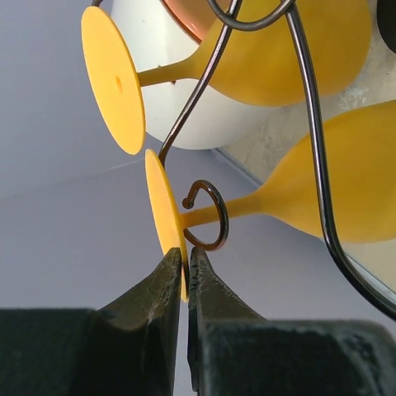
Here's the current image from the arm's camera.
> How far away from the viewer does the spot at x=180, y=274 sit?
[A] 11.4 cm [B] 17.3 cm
[A] 11.4 cm
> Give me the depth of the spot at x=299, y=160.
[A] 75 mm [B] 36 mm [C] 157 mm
[C] 157 mm
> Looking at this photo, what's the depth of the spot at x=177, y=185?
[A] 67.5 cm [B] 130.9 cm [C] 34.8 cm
[A] 67.5 cm
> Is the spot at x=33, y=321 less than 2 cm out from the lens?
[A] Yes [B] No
[B] No
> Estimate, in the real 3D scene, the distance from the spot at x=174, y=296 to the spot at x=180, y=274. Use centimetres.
2.0 cm.
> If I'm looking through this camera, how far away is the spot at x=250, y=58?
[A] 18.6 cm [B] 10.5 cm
[A] 18.6 cm
